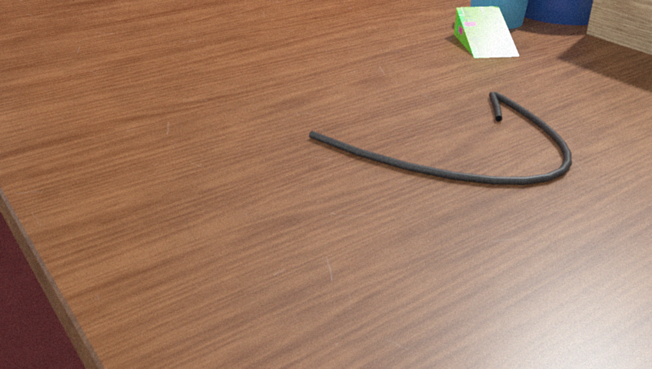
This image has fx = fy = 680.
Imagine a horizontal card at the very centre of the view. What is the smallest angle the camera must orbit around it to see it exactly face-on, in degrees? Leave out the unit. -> 59
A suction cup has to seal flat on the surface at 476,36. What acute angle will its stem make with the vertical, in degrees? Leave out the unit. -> 21
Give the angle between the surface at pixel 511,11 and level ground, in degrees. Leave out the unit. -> 85
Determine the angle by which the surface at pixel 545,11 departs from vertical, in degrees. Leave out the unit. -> 4
